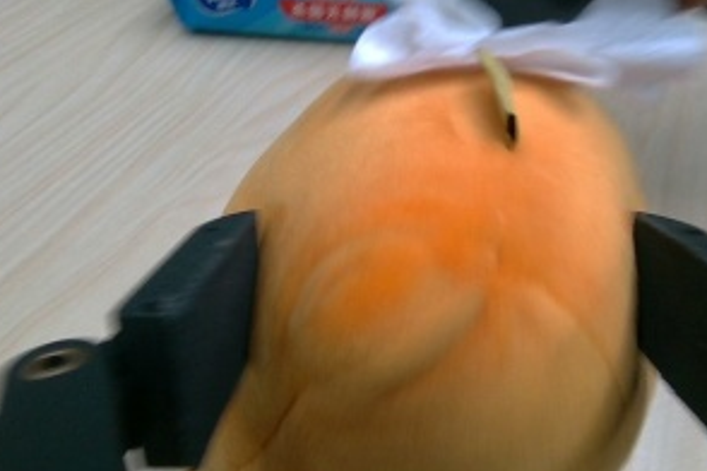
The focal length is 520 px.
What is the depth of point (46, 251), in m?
0.207
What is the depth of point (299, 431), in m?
0.080
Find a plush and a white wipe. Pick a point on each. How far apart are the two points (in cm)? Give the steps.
Plush: at (443, 380), depth ≈ 7.5 cm
White wipe: at (631, 44), depth ≈ 11.6 cm
Gap in the image plane ≈ 7.6 cm
Depth gap = 11.6 − 7.5 = 4.1 cm
Straight-line distance = √(gap in the image plane² + depth gap²) = √(7.6² + 4.1²) = 8.6 cm
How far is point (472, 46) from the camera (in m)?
0.105
